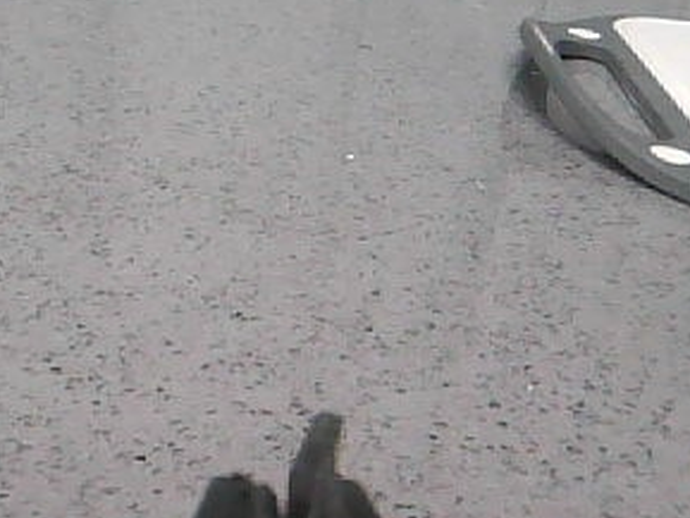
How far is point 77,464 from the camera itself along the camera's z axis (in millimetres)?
231

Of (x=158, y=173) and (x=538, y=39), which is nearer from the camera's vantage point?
(x=158, y=173)

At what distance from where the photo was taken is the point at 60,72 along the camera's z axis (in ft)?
1.437

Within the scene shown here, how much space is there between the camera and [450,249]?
0.343m

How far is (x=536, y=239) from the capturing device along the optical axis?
355 mm

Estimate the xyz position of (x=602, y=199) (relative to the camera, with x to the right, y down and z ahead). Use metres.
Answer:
(0.085, -0.020, 0.391)

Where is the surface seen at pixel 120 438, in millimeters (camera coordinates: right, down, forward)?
(-47, 37, 241)

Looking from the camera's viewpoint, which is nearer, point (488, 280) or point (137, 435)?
point (137, 435)

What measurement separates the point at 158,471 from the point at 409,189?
0.170 metres

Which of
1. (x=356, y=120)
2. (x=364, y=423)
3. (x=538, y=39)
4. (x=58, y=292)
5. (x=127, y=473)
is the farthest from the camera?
(x=538, y=39)

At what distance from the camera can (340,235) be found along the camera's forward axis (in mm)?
342

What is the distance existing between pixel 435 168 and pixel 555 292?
8.7 centimetres

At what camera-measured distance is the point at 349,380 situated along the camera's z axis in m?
0.272

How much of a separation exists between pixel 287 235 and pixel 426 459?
0.107 metres

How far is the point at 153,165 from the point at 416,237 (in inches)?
3.45

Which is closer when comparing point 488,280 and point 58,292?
point 58,292

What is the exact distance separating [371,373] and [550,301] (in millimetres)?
68

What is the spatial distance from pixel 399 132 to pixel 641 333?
0.143m

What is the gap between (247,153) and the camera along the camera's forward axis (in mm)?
389

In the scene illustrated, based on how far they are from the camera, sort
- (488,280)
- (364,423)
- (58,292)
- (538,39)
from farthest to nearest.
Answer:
1. (538,39)
2. (488,280)
3. (58,292)
4. (364,423)

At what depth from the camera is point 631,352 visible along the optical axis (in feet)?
0.989

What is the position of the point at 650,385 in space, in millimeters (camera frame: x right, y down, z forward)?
(74, 31, 287)

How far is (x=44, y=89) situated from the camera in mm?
418
